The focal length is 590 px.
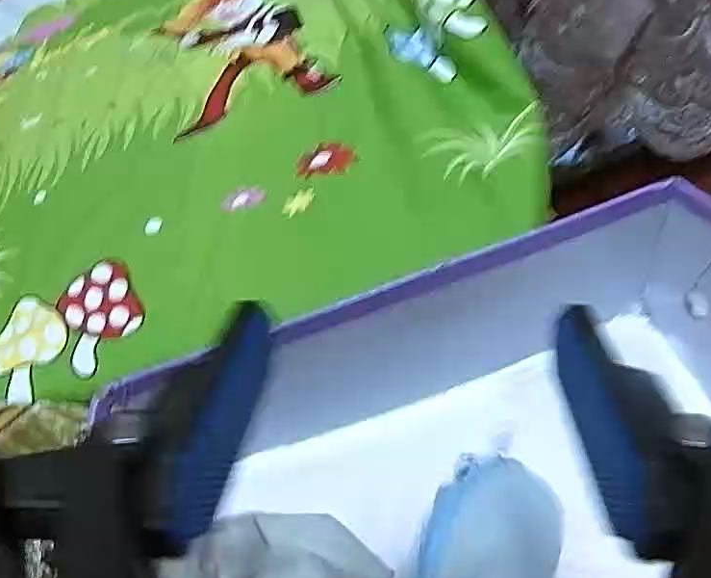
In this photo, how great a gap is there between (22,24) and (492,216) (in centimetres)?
68.7

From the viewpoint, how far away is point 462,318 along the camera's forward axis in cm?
29.1

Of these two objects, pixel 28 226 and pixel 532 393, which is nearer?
pixel 532 393

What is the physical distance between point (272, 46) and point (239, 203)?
17.0cm

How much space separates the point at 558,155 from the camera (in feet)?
3.03

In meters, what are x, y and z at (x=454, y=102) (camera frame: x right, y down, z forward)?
(0.057, -0.107, 0.328)

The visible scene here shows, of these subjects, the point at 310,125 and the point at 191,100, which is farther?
the point at 191,100

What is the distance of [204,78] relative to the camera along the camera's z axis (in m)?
0.42

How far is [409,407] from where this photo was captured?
345 millimetres

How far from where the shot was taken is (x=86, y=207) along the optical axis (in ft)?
1.18

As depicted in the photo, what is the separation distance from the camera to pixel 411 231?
287mm

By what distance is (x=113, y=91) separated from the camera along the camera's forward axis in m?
0.45

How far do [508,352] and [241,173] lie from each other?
186 millimetres

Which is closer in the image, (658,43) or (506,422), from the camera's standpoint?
(506,422)

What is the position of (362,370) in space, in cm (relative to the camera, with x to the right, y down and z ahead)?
(0.3, 4.2, 30.2)

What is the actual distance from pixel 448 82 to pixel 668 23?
0.60 metres

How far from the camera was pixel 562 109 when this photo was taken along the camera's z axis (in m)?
0.83

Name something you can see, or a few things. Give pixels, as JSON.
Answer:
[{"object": "blue sock", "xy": [483, 551]}, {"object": "grey sock", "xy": [281, 561]}]
